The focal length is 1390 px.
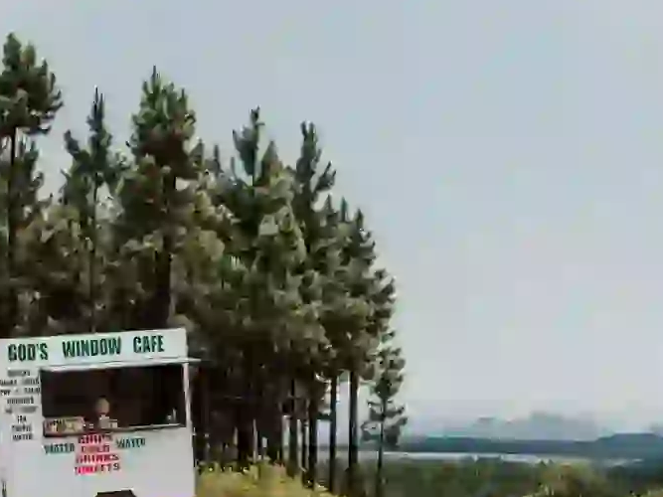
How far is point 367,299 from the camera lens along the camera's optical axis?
2334 inches

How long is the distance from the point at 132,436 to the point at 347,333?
3550 cm

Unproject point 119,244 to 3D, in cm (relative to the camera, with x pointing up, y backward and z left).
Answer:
(13, -4126, 630)

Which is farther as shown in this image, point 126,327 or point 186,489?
point 126,327

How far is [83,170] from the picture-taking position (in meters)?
47.5

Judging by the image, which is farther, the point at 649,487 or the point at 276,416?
the point at 276,416

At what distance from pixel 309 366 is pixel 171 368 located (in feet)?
115

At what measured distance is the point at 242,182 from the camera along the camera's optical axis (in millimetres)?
45184

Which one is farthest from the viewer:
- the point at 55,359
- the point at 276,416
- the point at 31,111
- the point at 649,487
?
the point at 276,416

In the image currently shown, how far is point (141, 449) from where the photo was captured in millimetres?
17478

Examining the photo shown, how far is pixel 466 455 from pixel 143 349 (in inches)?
1230

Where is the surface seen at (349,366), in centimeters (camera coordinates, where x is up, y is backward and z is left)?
(-470, -5549, -71)

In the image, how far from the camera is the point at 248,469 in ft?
83.6

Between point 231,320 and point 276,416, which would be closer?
point 231,320

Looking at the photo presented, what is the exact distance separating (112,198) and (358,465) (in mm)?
27051

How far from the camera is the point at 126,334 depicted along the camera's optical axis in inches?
673

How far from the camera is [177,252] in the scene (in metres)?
40.4

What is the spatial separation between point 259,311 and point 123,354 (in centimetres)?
2683

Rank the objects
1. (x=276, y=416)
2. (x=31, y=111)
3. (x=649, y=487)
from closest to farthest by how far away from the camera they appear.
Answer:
(x=649, y=487)
(x=31, y=111)
(x=276, y=416)

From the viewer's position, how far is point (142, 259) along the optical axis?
133 feet

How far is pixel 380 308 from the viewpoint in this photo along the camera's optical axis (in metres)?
65.7

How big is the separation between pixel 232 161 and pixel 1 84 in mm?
7648

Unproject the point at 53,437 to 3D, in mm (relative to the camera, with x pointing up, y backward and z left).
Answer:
(-2352, -17185, 3456)
